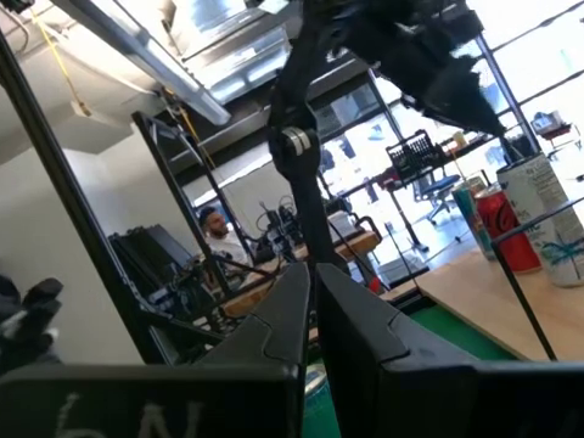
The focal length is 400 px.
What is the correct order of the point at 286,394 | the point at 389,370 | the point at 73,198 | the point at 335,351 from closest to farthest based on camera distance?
the point at 286,394 → the point at 389,370 → the point at 335,351 → the point at 73,198

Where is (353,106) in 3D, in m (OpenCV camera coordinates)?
(0.643, -1.177, 4.153)

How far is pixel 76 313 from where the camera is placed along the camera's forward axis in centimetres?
334.1

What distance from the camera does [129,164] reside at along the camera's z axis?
4034mm

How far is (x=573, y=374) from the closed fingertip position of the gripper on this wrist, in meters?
0.08

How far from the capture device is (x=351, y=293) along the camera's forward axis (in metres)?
0.08

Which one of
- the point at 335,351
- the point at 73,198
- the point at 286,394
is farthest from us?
the point at 73,198

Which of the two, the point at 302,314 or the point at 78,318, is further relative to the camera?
the point at 78,318

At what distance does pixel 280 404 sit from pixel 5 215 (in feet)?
13.98

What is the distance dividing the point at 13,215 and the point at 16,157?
52.2cm

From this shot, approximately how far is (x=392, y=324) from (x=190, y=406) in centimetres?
4.6

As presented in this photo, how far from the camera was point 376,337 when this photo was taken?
0.217 ft

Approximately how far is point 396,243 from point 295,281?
3945mm

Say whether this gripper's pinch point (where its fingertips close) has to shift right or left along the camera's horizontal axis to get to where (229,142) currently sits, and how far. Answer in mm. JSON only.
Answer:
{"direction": "left", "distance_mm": 713}

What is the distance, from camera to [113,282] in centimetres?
78.8

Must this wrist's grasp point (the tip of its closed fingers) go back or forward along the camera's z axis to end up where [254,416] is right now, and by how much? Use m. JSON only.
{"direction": "back", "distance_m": 0.075}

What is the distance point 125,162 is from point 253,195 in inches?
53.48

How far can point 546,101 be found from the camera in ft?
11.98

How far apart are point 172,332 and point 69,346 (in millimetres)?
3208

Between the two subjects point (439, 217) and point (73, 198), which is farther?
point (439, 217)

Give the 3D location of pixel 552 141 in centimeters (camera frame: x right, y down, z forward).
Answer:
(240.7, -71.2, 366.1)

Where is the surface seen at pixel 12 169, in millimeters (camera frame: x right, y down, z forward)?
(-2488, -439, 3448)

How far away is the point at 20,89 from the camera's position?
0.73 m

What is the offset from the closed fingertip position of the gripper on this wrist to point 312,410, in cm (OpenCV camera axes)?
(2.2, 26.8, 47.9)

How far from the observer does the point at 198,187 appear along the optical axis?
4.14 m

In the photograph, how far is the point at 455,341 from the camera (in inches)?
22.61

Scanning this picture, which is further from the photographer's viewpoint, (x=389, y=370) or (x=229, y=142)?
(x=229, y=142)
